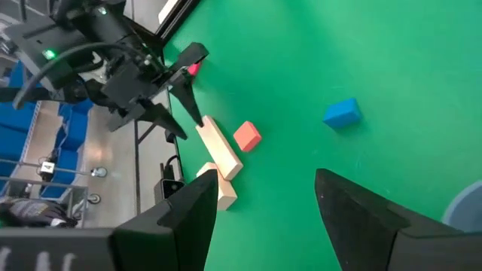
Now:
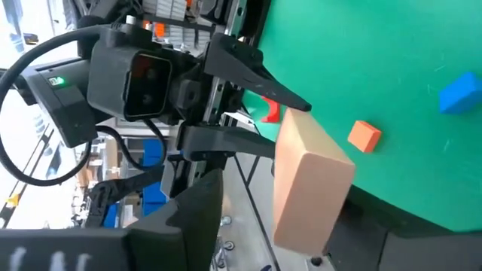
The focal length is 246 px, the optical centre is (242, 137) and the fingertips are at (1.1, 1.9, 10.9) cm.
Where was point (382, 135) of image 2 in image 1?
[261, 139]
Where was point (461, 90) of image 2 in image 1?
[341, 112]
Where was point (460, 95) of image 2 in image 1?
[338, 115]
